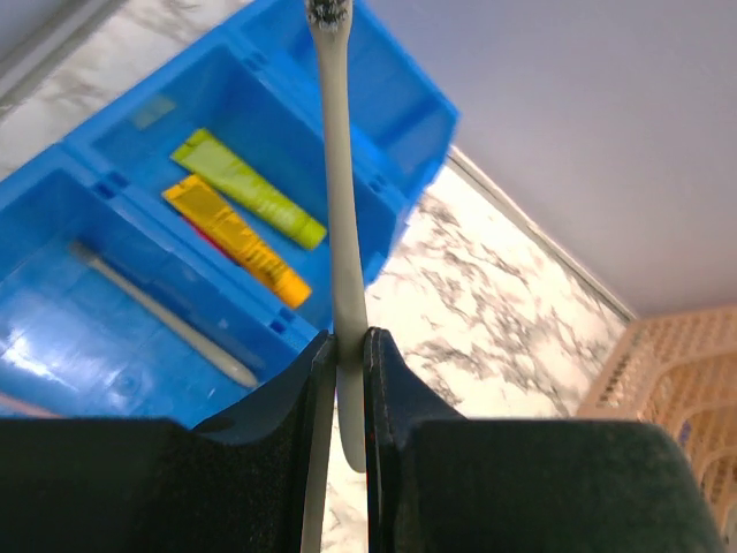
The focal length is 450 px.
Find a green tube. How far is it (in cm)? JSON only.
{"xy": [203, 154], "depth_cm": 41.1}
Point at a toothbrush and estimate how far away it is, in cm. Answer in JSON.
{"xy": [347, 267], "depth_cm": 12.9}
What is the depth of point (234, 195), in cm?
41.5
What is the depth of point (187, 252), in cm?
28.6
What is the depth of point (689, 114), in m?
0.490
